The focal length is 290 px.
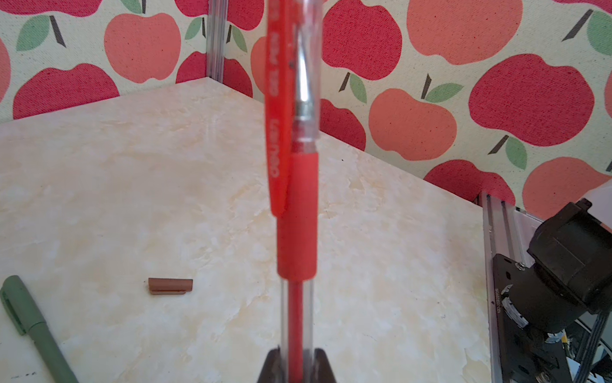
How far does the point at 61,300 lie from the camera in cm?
25.7

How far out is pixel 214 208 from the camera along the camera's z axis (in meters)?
0.399

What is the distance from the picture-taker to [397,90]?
64.4 cm

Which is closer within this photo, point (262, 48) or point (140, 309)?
point (140, 309)

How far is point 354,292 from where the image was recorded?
0.349 m

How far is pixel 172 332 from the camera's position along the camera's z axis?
26.1cm

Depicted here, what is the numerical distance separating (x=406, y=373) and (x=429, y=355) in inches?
1.52

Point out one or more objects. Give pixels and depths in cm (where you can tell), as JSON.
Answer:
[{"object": "green pen", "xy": [44, 342], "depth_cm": 22.1}, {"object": "capped red pen", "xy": [296, 220]}]

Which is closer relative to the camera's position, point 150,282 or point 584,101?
point 150,282

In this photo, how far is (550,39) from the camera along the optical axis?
0.509m

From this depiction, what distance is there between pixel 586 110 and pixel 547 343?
0.401 metres

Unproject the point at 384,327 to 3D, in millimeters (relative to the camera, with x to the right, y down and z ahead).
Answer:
(85, 140, 323)

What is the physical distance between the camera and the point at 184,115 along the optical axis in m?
0.578

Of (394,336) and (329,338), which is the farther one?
(394,336)

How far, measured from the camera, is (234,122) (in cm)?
61.0

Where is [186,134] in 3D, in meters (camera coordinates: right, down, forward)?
(-0.219, -0.097, 0.526)

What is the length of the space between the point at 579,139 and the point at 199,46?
2.774ft

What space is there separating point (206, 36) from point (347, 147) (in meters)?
0.471
